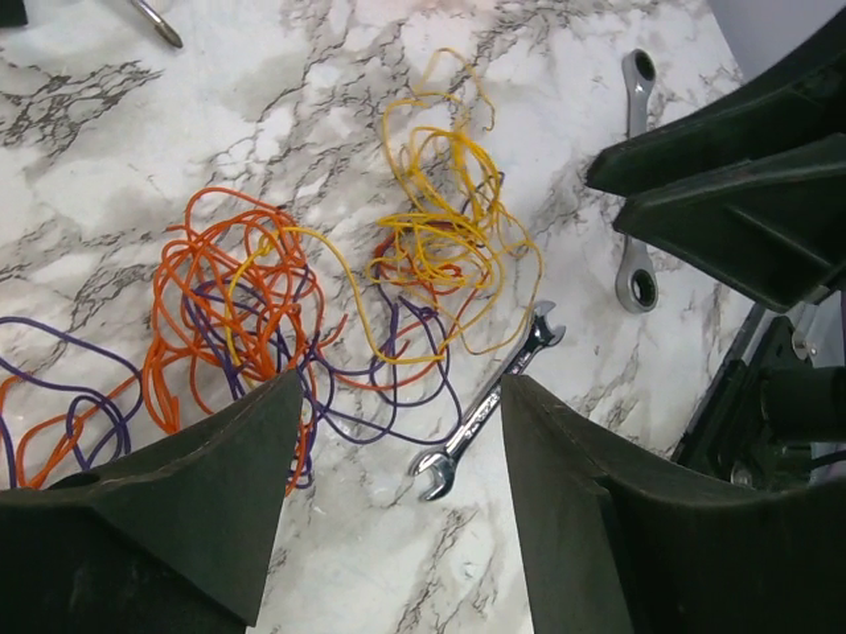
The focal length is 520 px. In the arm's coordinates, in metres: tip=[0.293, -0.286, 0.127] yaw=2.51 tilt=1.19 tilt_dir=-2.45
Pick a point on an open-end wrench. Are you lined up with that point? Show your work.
Open-end wrench: pixel (439, 461)
Where the gripper would land, going straight down: (288, 412)
Error right in the picture ≈ 0.082 m
Error up in the picture ≈ -0.023 m
Picture right, in the arm's axes = (cos(yaw), sin(yaw)) = (cos(2.51), sin(2.51)) = (-0.807, 0.590)
Picture up, in the arm's axes = (-sin(yaw), cos(yaw)) = (-0.590, -0.807)
Move = error right × picture right + error up × picture up = 0.082 × (-0.807, 0.590) + (-0.023) × (-0.590, -0.807) = (-0.053, 0.067) m
New position = tip + move = (0.293, -0.286) + (-0.053, 0.067) = (0.240, -0.219) m
Length of the move = √((-0.053)² + 0.067²) = 0.085 m
Lined up (within 0.02 m)? 0.085 ≥ 0.02, so no
